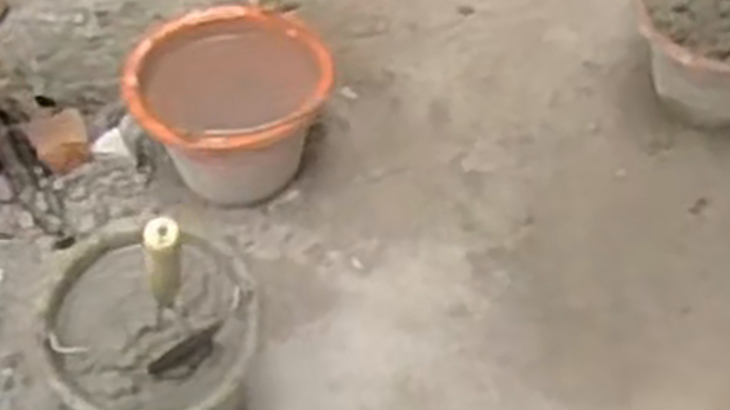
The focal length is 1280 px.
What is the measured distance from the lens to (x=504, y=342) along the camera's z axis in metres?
1.523

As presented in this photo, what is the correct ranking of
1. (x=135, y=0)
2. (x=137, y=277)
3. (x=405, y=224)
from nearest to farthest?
(x=137, y=277) < (x=405, y=224) < (x=135, y=0)

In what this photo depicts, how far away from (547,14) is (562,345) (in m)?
0.586

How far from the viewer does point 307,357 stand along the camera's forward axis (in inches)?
59.91

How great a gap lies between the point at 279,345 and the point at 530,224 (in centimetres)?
36.3

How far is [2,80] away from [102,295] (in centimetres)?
59.9

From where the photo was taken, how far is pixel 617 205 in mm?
1654

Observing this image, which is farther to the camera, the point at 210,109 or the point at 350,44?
the point at 350,44

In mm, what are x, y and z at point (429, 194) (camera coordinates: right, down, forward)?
(82, -14, 1651)

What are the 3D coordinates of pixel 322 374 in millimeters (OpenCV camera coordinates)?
(-50, 198, 1507)

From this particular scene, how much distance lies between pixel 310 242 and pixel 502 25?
1.572 feet

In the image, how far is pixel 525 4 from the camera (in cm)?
191.0

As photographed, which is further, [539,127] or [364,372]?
[539,127]

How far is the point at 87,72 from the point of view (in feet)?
6.060

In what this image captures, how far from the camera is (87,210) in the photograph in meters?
1.663

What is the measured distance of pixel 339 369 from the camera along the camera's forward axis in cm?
151.0

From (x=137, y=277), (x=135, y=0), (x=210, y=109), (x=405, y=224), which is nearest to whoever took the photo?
(x=137, y=277)

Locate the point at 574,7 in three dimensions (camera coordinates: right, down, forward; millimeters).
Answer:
(310, -293, 1903)

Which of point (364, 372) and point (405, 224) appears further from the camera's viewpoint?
point (405, 224)

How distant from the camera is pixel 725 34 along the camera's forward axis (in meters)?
1.604

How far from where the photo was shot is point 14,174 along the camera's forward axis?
1.684 m

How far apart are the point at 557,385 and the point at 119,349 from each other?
0.503m

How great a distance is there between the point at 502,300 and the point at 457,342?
81mm
